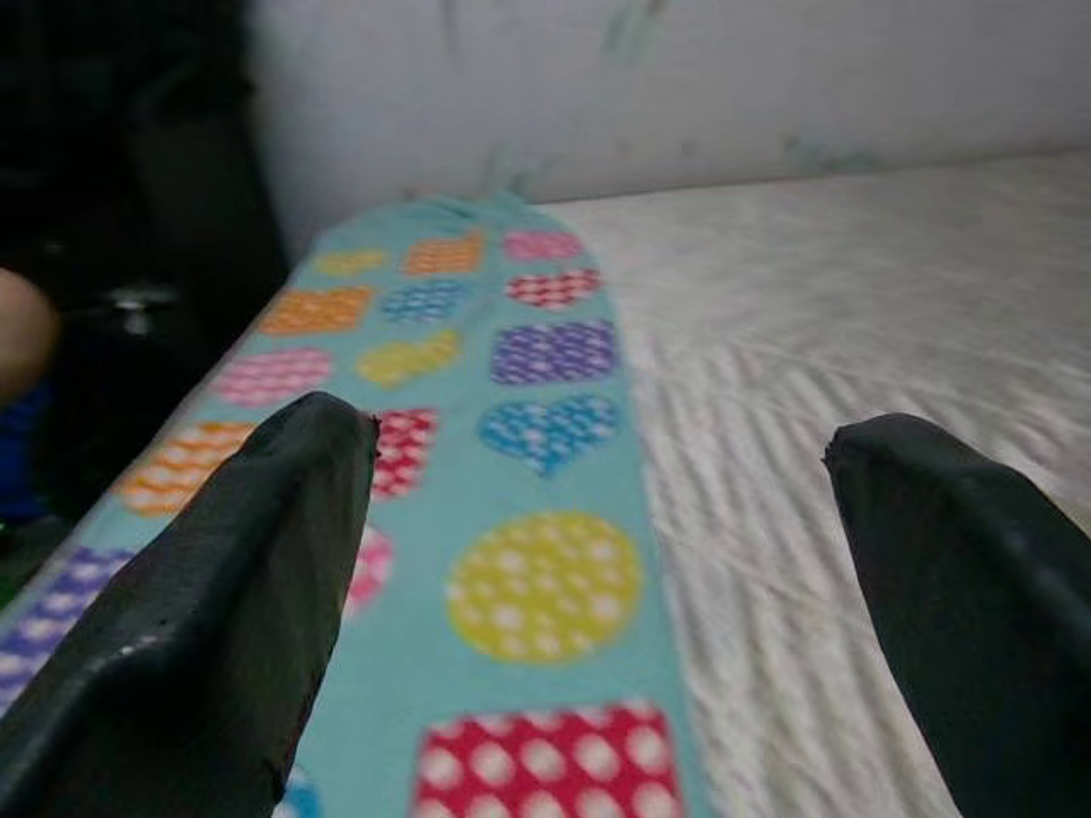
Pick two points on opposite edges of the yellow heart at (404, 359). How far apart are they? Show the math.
Real size ≈ 12.1 cm
Opposite edges: (361, 377), (459, 337)
Apparent size = sqrt((459 - 361)^2 + (377 - 337)^2) = 106 px
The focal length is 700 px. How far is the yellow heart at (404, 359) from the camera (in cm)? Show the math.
Distance = focal length * real size / apparent size = 700 * 12.1 / 106 = 79.9 cm
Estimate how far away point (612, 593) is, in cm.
44.8
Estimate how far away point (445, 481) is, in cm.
57.2
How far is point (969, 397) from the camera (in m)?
0.59
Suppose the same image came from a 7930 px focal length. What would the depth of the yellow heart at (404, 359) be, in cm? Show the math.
Distance = focal length * real size / apparent size = 7930 * 12.1 / 106 = 905.2 cm
